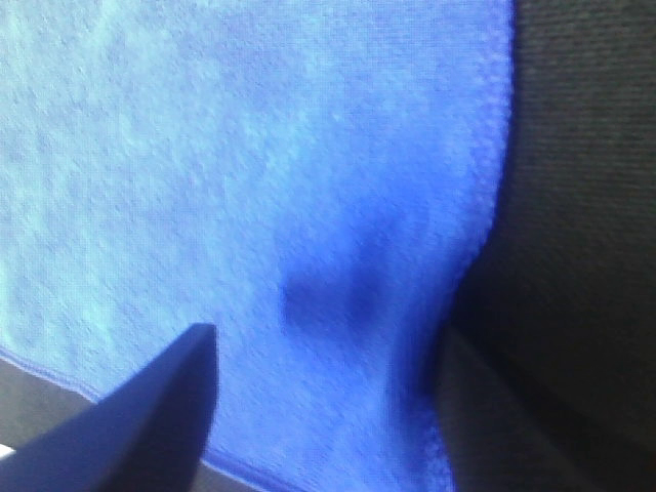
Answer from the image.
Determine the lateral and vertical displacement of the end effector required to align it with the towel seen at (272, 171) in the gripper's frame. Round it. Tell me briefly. Just 1 centimeter to the left and 4 centimeters up.
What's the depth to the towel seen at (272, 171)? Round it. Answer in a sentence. The camera is 12 centimeters from the towel seen at (272, 171).
